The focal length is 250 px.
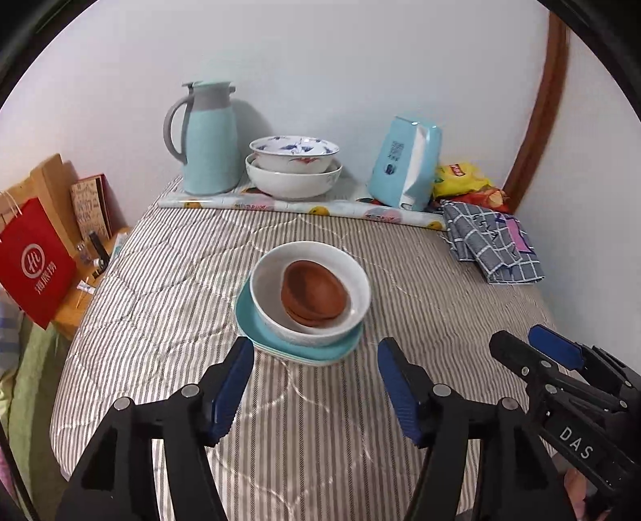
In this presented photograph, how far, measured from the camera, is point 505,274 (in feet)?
1.39

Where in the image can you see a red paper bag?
[35, 268]

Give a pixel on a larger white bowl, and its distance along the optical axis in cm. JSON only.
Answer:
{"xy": [292, 183], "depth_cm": 41.9}

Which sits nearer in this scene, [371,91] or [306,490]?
[306,490]

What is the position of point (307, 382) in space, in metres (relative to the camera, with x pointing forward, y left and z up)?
(0.243, 0.014, -0.130)

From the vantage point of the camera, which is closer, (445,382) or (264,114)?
(445,382)

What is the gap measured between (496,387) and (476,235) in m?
0.28

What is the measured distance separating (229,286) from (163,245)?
16.1 centimetres

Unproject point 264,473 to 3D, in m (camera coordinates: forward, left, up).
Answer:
(0.165, 0.053, -0.199)

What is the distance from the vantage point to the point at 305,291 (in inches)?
10.38

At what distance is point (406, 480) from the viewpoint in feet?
0.55

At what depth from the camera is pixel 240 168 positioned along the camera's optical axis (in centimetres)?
51.7

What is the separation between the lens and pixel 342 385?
24.5 centimetres

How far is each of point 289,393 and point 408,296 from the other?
0.22m

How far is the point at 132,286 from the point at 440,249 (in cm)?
54.6

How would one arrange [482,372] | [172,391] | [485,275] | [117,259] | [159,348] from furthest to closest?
[485,275], [117,259], [482,372], [159,348], [172,391]

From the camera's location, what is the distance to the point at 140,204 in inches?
23.82

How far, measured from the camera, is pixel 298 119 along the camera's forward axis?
51.4 cm

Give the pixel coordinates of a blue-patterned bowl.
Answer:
(295,152)

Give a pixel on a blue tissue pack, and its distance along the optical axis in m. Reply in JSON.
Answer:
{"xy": [404, 163], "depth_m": 0.453}

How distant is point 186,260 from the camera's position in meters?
0.35

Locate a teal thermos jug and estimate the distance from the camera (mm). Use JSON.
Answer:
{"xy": [208, 147], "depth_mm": 412}

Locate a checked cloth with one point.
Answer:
[490,244]
